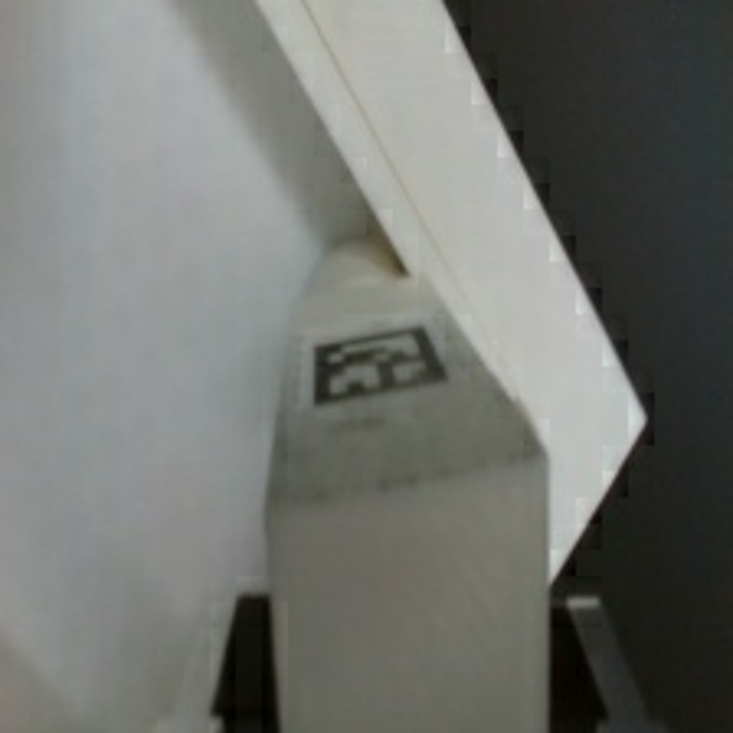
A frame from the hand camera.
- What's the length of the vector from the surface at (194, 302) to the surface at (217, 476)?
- roughly 3 cm
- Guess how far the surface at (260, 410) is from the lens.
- roughly 15 cm
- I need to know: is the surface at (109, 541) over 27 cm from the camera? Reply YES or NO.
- NO
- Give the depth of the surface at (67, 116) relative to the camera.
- roughly 13 cm
